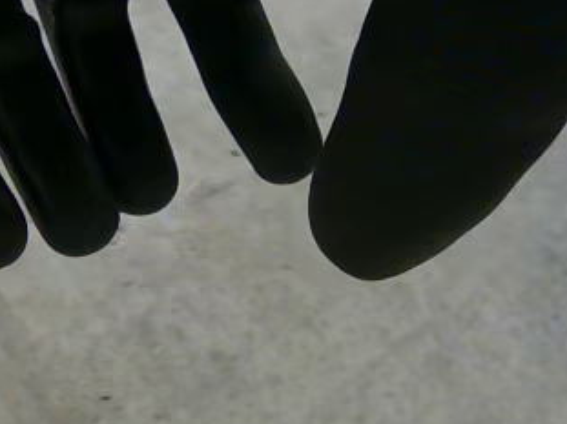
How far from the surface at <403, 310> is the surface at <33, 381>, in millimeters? around 431 millimeters
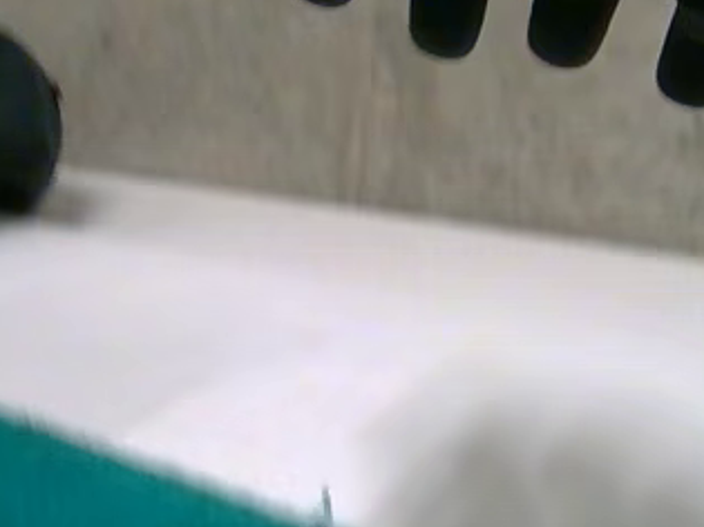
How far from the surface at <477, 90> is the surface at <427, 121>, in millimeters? around 36 millimeters
